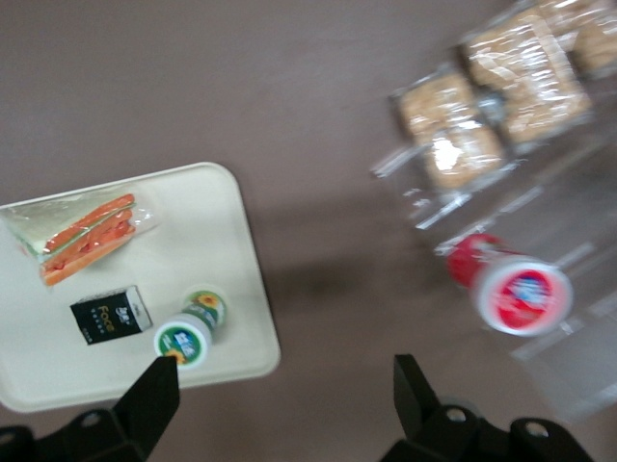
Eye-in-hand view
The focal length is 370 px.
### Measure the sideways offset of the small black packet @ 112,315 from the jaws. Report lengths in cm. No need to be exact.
22 left

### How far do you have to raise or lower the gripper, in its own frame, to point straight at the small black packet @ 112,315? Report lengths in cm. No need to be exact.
8 down

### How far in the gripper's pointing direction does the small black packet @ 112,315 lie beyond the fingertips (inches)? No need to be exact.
10

